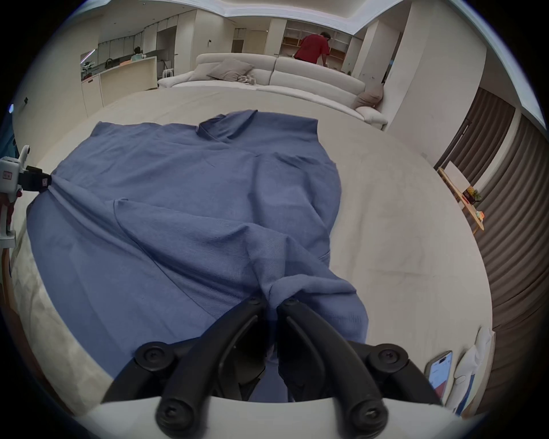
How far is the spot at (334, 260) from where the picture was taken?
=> 14.7 cm
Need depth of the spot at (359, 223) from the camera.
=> 18.3 cm
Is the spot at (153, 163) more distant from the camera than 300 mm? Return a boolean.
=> False
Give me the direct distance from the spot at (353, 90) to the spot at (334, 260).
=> 223.3 cm
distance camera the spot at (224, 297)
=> 10.4 cm
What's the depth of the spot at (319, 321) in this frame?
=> 7.3 cm
